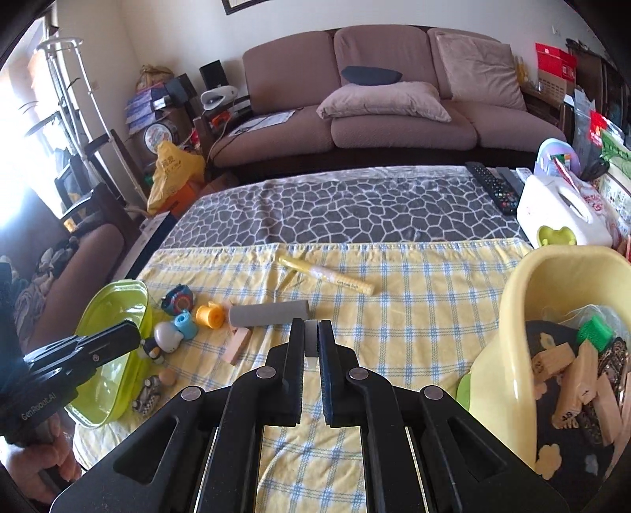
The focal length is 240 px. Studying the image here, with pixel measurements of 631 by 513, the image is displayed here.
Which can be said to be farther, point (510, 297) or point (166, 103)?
point (166, 103)

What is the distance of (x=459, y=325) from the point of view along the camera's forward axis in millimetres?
238

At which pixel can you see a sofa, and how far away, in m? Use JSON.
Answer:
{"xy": [394, 118], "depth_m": 0.778}

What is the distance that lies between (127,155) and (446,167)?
143.8 cm

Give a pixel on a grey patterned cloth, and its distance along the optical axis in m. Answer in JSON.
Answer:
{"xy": [355, 205], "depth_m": 0.437}

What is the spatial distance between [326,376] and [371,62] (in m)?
1.581

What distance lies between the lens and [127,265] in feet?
2.439

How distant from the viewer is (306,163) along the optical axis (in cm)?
101.4

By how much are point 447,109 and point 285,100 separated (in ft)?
3.111

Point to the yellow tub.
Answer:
[520, 291]

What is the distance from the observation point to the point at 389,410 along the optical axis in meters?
0.060

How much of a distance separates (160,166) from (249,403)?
1209 millimetres

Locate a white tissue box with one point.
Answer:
(560, 215)

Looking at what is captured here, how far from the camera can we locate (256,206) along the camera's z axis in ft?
1.668

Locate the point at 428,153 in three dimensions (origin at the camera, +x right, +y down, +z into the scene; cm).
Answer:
(48.4, -44.2, 83.7)

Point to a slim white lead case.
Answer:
(311,341)

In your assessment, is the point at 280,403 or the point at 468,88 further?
the point at 468,88

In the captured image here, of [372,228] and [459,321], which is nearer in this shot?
[459,321]

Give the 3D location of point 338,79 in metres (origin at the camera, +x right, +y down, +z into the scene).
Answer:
(0.173, -1.085, 1.140)

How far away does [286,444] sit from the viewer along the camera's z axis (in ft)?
0.637

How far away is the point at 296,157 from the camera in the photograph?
1001 mm

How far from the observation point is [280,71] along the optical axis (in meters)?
1.168
